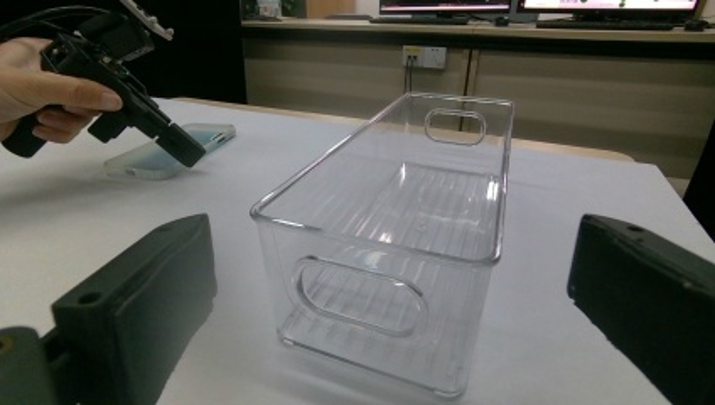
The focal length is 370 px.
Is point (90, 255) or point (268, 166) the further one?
point (268, 166)

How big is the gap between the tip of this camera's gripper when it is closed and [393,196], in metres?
0.210

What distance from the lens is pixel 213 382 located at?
0.166 m

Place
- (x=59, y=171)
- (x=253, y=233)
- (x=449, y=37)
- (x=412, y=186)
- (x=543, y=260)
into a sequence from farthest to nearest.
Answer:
(x=449, y=37)
(x=59, y=171)
(x=412, y=186)
(x=253, y=233)
(x=543, y=260)

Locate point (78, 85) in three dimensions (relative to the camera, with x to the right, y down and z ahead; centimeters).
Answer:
(-21.2, -8.9, 27.6)

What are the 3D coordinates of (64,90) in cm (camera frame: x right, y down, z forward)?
(-21.9, -8.4, 27.3)

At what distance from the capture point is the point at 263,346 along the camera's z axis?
18.3 cm

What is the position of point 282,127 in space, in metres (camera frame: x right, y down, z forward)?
(-0.100, -0.100, 0.495)

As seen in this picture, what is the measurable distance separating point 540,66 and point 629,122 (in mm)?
384

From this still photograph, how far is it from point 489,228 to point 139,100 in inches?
12.54

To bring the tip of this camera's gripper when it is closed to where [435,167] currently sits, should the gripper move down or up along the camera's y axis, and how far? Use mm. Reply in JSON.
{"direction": "up", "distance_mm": 41}

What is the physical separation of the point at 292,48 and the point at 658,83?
1.403 metres

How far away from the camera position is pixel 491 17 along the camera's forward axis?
1.608 meters

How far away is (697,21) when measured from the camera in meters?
1.332

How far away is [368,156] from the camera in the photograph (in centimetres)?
27.3

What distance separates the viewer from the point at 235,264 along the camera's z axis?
24.1 cm

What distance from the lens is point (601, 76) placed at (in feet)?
4.267

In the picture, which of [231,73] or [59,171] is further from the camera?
[231,73]

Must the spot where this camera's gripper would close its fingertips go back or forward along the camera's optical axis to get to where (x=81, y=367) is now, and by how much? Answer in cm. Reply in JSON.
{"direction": "back", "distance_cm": 5.7}

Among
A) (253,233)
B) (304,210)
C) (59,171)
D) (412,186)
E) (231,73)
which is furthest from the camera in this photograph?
(231,73)

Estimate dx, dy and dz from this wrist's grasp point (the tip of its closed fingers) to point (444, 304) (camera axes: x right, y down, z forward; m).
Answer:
(0.024, 0.031, 0.023)

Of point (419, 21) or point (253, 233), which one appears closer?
point (253, 233)

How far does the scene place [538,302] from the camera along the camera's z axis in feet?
0.686

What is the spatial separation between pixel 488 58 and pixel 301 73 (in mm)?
802

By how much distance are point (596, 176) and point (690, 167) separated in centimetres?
140.5

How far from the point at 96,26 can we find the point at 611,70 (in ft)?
4.979

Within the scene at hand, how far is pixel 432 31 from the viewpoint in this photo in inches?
43.84
